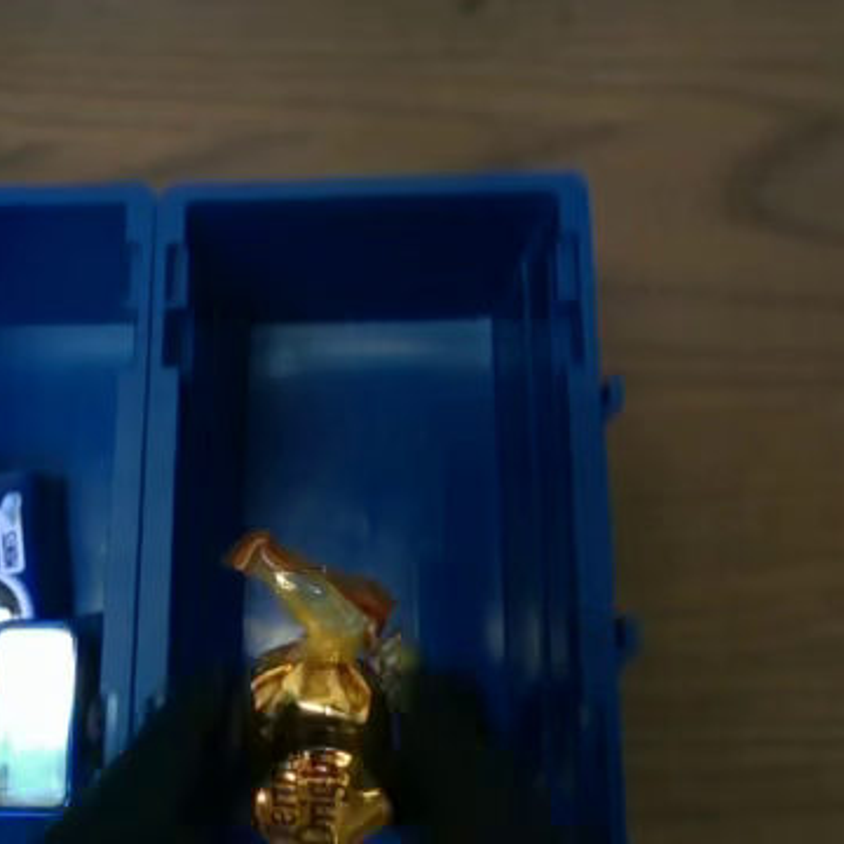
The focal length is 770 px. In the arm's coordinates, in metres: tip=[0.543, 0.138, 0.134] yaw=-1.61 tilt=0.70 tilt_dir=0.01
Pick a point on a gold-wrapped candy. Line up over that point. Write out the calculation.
Gold-wrapped candy: at (315, 702)
Going straight down, the gripper lands at: (324, 664)
Gap right in the picture: about -0.001 m
Gap up in the picture: about -0.003 m
Picture right, in the arm's axes = (cos(yaw), sin(yaw)) = (cos(-1.61), sin(-1.61)) = (-0.039, -0.999)
Picture up, in the arm's axes = (-sin(yaw), cos(yaw)) = (0.999, -0.039)
Move = gap right * picture right + gap up * picture up = -0.001 * (-0.039, -0.999) + (-0.003) * (0.999, -0.039) = (-0.003, 0.001) m
New position = tip + move = (0.543, 0.138) + (-0.003, 0.001) = (0.540, 0.139) m
Distance to move = sqrt((-0.003)^2 + 0.001^2) = 0.003 m
Lined up before moving (within 0.02 m)? 0.003 < 0.02, so yes
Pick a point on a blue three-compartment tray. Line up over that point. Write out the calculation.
Blue three-compartment tray: at (584, 352)
Going straight down, the gripper lands at: (324, 664)
Gap right in the picture: about 0.054 m
Gap up in the picture: about 0.062 m
Picture right, in the arm's axes = (cos(yaw), sin(yaw)) = (cos(-1.61), sin(-1.61)) = (-0.039, -0.999)
Picture up, in the arm's axes = (-sin(yaw), cos(yaw)) = (0.999, -0.039)
Move = gap right * picture right + gap up * picture up = 0.054 * (-0.039, -0.999) + 0.062 * (0.999, -0.039) = (0.060, -0.056) m
New position = tip + move = (0.543, 0.138) + (0.060, -0.056) = (0.603, 0.082) m
Distance to move = sqrt(0.060^2 + (-0.056)^2) = 0.082 m
Lined up before moving (within 0.02 m)? 0.082 >= 0.02, so no
